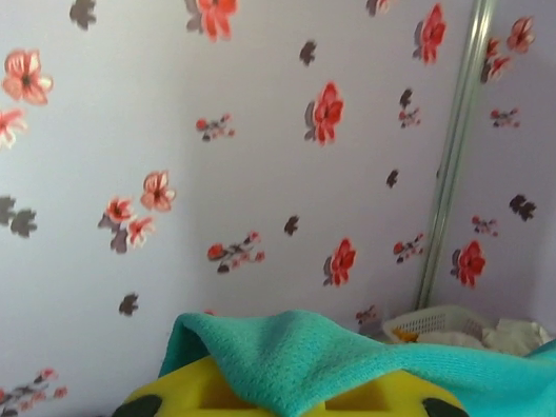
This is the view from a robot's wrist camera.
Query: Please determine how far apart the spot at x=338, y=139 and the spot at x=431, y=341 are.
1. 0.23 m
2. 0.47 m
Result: 2.
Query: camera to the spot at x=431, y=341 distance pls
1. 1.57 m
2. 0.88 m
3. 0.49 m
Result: 2.
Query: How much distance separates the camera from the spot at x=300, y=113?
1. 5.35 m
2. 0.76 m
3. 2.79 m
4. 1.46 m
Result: 2.
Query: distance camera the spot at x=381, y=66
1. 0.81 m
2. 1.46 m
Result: 1.
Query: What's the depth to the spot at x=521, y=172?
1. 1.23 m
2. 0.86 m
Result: 2.
